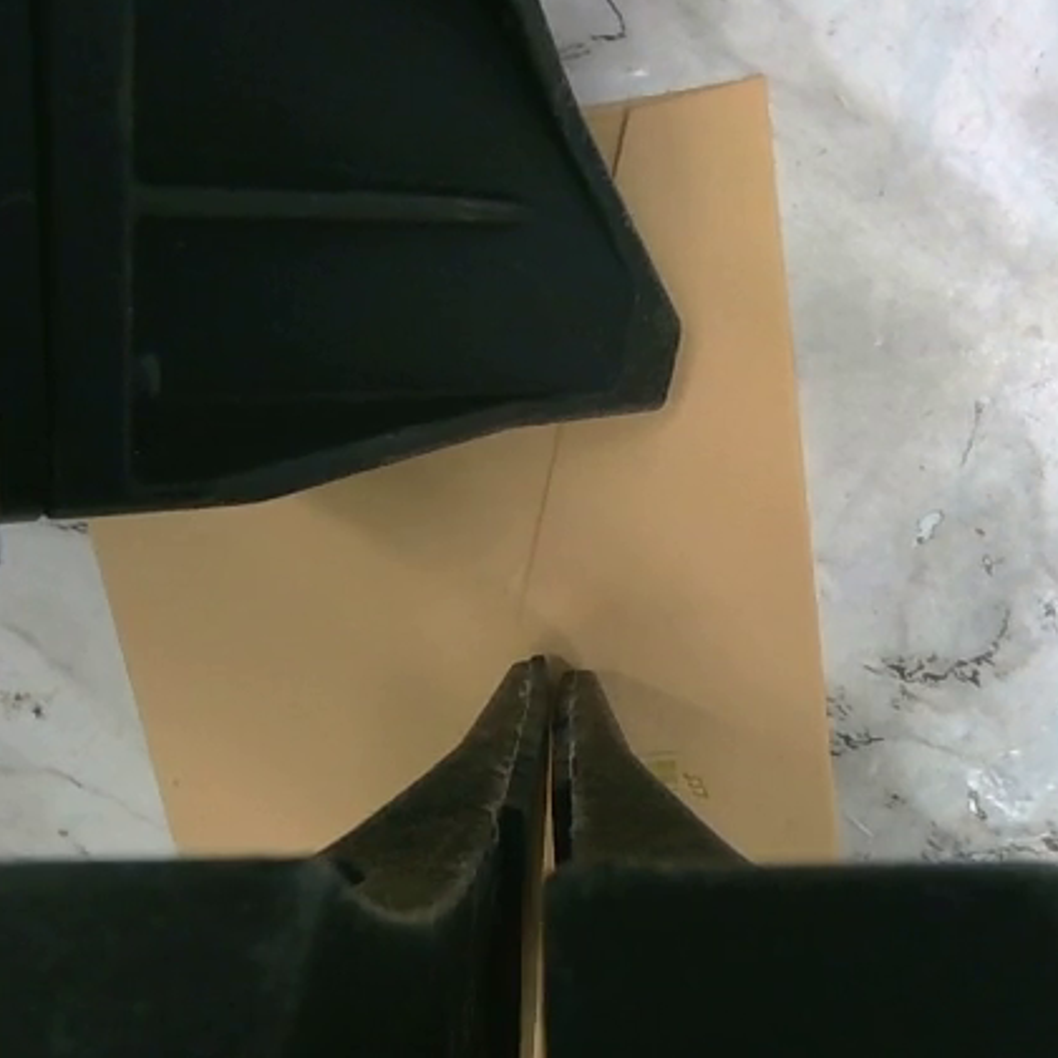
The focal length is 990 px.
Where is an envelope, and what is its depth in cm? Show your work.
Position in the image: (321, 636)
Endpoints: (91, 533), (801, 468)
Apparent span = sqrt((801 - 91)^2 + (533 - 468)^2) = 713 px
True span ≈ 11.1 cm
Depth = focal length * true span / apparent span = 990 * 11.1 / 713 = 15.4 cm
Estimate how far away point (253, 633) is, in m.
0.16
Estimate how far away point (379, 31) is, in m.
0.09
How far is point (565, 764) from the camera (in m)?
0.10
